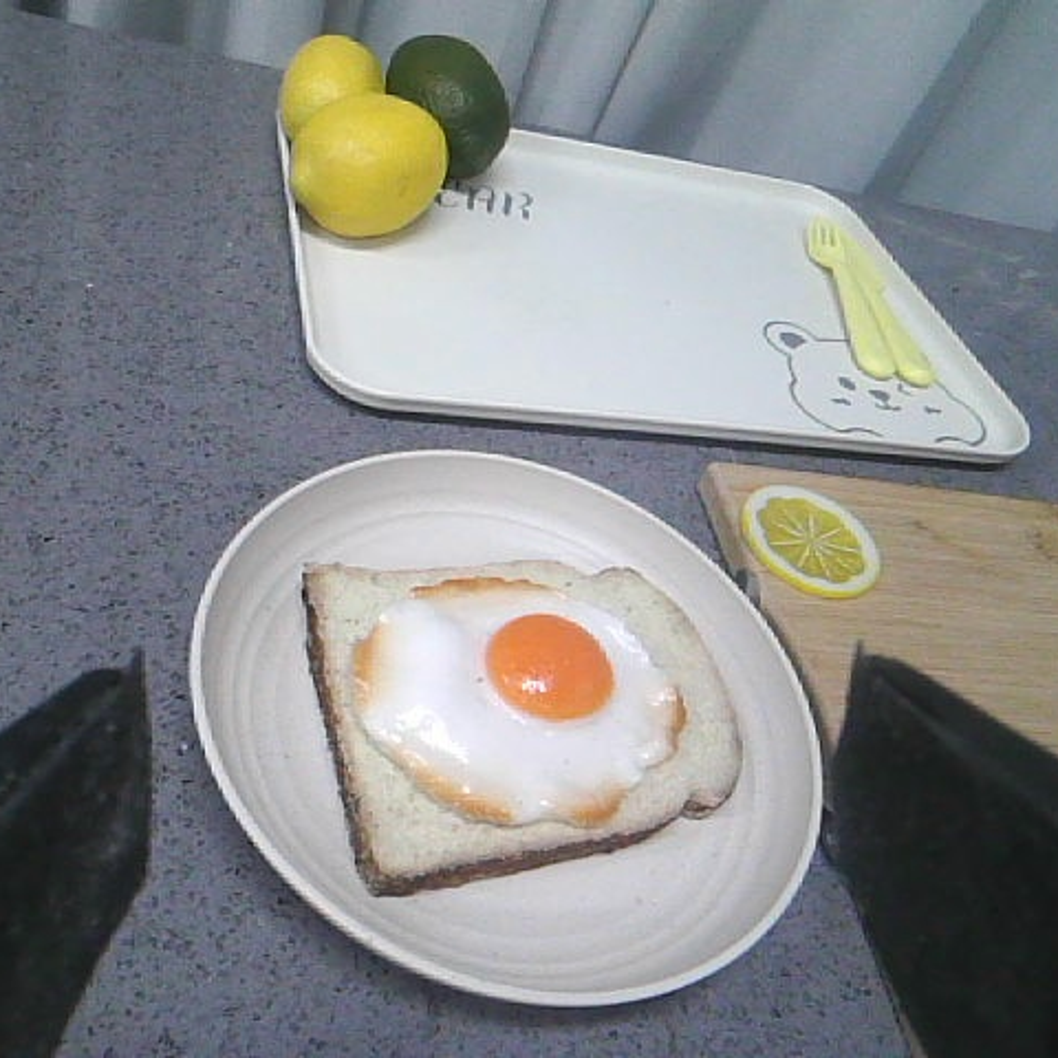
When the plate at pixel (622,926) is moved over to the white rectangular tray at pixel (611,287), does it end up farther from the camera or closer to it? Farther.
For reaching the white rectangular tray at pixel (611,287), does the plate at pixel (622,926) go up or down in the picture? Up.
I'm curious, is the plate at pixel (622,926) wider than 300 millimeters? (yes/no) No.
